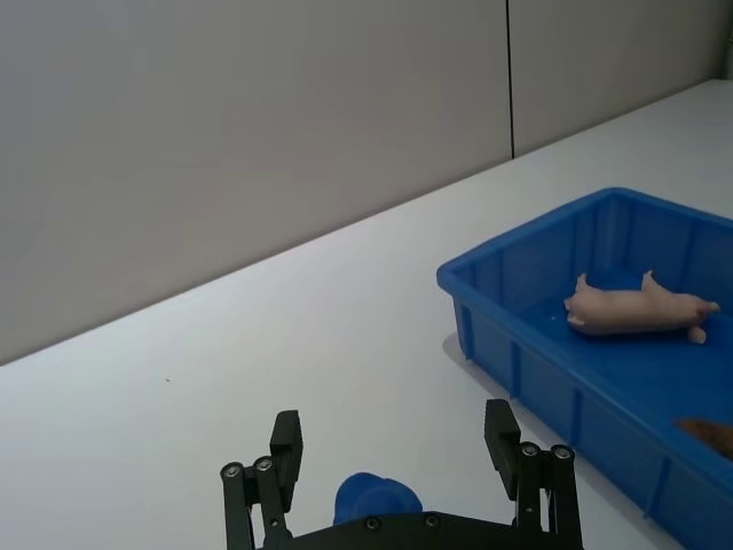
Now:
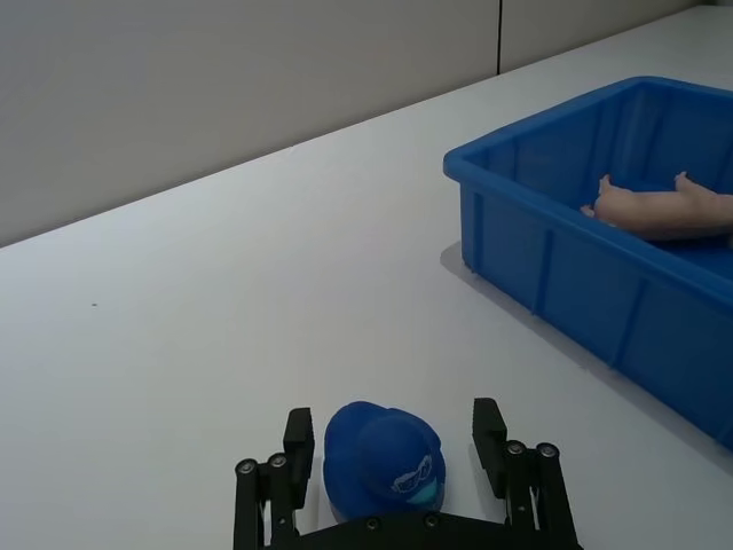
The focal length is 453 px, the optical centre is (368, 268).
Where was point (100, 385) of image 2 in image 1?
[168, 454]
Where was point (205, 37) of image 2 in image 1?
[252, 155]
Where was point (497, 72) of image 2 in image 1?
[511, 156]
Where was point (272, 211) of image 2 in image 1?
[305, 299]
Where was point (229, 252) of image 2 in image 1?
[270, 338]
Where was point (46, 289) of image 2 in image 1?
[125, 368]
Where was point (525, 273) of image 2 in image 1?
[504, 367]
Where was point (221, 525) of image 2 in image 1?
out of view
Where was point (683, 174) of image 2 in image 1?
[649, 273]
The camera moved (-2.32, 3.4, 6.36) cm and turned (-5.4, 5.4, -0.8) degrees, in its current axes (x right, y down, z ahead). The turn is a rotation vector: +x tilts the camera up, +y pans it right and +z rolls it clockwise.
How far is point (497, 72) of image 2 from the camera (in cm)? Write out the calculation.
In image 1: (511, 156)
Lens distortion: small
Corrected for the turn = (511, 156) rotated by (5.4, -5.4, 0.8) degrees = (470, 115)
Disparity in y = 115 - 72 = 43 px
Pixels from centre = 115 - 268 = -153 px
Depth = (focal length * move down - pixels from centre * move ahead) / disparity = (453 * 3.4 - (-153) * 6.36) / 43 = (1540.2 - (-973.08)) / 43 = 2513.28 / 43 = 58.4 cm
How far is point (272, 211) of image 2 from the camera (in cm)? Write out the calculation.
In image 1: (305, 299)
Lens distortion: small
Corrected for the turn = (305, 299) rotated by (5.4, -5.4, 0.8) degrees = (261, 255)
Disparity in y = 255 - 211 = 44 px
Pixels from centre = 255 - 268 = -13 px
Depth = (focal length * move down - pixels from centre * move ahead) / disparity = (453 * 3.4 - (-13) * 6.36) / 44 = (1540.2 - (-82.68)) / 44 = 1622.88 / 44 = 36.9 cm
